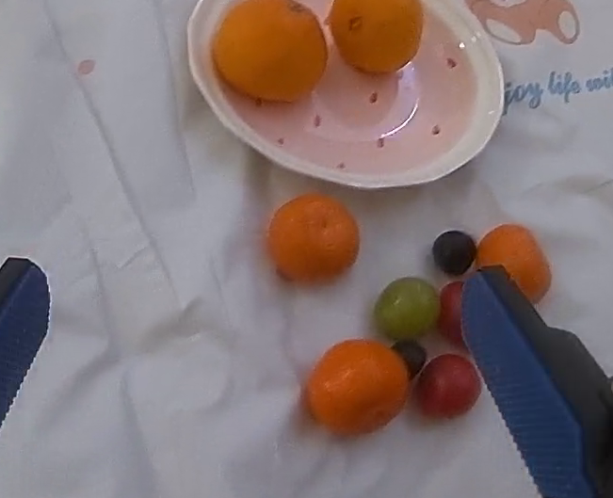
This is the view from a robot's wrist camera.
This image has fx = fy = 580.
the pink strawberry plate at column 371, row 148 → the spot at column 247, row 16 length: 10.5 cm.
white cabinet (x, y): Not in frame.
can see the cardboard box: False.
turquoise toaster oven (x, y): No turquoise toaster oven visible.
pixel of the green grape: column 407, row 305
